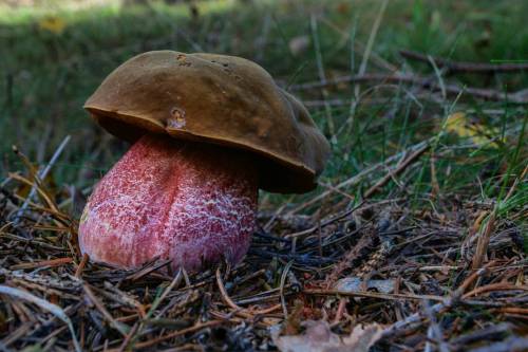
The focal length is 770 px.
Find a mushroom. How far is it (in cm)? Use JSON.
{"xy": [193, 159], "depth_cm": 36.1}
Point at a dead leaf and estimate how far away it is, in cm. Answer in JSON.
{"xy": [328, 338], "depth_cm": 29.4}
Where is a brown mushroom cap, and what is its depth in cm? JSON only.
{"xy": [213, 112], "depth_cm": 32.6}
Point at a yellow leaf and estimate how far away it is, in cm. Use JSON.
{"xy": [471, 129], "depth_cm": 46.7}
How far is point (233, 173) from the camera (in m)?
0.37
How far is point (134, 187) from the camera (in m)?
0.36
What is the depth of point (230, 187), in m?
0.37
